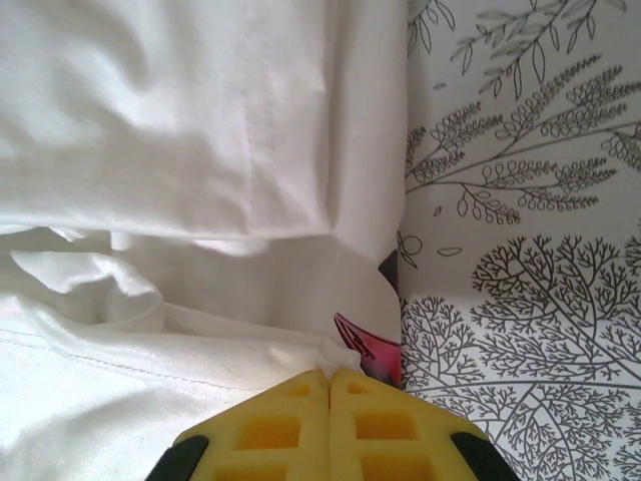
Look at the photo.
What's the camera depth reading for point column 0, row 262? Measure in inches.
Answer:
5.5
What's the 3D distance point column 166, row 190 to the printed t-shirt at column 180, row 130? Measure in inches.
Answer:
0.8
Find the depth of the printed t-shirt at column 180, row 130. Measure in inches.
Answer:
4.7
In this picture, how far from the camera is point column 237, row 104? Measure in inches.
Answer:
4.6
